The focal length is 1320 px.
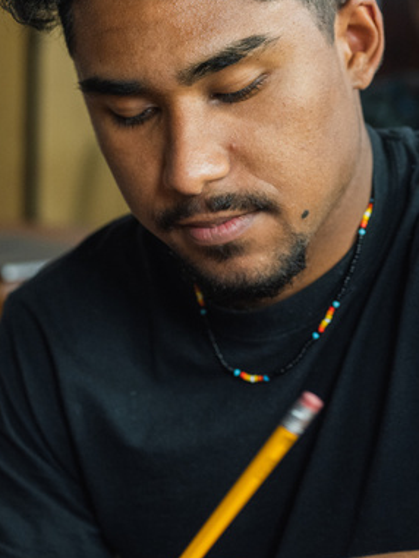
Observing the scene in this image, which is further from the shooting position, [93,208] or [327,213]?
[93,208]

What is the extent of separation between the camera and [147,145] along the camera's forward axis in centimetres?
99

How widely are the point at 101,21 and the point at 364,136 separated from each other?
267 millimetres

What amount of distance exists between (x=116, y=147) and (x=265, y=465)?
387 mm

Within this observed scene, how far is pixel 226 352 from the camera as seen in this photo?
1.10m

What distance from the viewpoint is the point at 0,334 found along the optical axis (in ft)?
3.85

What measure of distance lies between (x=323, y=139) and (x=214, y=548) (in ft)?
1.16

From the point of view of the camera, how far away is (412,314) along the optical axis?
105 centimetres

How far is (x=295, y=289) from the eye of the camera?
43.5 inches

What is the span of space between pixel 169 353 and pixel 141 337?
1.3 inches

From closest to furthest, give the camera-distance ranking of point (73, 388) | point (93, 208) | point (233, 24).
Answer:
1. point (233, 24)
2. point (73, 388)
3. point (93, 208)

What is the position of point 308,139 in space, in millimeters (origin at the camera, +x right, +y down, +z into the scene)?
(75, -106, 1008)

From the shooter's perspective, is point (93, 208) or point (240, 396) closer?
point (240, 396)

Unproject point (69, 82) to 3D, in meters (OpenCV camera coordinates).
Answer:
(-0.47, -0.65, 4.41)

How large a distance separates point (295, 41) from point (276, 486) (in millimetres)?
355

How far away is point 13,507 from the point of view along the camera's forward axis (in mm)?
1109

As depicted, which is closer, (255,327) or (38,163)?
(255,327)

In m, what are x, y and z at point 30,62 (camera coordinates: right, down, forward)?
(-0.59, -0.71, 4.33)

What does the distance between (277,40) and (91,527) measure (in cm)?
45

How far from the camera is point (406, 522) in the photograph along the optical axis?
1027 mm

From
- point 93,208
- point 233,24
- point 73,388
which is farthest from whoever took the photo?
point 93,208

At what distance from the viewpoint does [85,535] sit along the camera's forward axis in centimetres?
113

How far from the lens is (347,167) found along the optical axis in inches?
42.1
